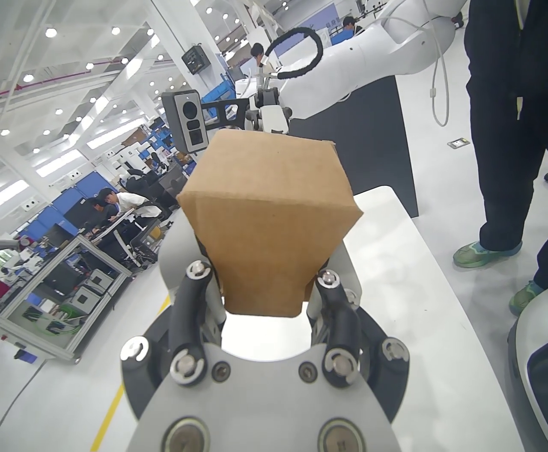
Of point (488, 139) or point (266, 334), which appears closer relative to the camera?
point (266, 334)

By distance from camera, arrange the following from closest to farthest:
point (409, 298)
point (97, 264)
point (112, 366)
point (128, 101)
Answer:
point (409, 298) → point (112, 366) → point (97, 264) → point (128, 101)

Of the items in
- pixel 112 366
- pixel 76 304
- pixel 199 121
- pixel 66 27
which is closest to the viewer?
pixel 199 121

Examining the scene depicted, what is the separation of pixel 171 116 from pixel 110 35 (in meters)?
8.106

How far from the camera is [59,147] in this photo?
5862mm

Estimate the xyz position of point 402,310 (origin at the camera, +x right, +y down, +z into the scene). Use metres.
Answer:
(0.245, 0.148, 0.363)

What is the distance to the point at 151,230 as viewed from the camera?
113.40 inches

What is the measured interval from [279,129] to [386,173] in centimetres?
113.4

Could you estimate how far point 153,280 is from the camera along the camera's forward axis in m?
2.550

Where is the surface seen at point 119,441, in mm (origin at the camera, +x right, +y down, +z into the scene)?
(-965, 1387, 1178)

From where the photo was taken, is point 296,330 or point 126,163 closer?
point 296,330

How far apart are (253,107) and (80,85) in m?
8.106

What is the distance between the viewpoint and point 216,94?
18.803 feet

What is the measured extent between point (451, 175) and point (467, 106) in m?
1.100

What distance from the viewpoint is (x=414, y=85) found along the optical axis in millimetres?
2723

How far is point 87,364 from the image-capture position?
1973 millimetres

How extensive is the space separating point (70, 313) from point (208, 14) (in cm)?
806.3

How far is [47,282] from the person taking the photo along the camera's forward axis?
96.72 inches

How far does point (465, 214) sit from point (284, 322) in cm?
130.4

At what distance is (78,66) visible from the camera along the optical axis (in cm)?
493.6

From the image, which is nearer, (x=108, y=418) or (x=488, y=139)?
(x=488, y=139)

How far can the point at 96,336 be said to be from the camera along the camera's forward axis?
2290mm

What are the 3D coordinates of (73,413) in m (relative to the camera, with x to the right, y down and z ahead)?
(-1.709, 1.620, 1.569)
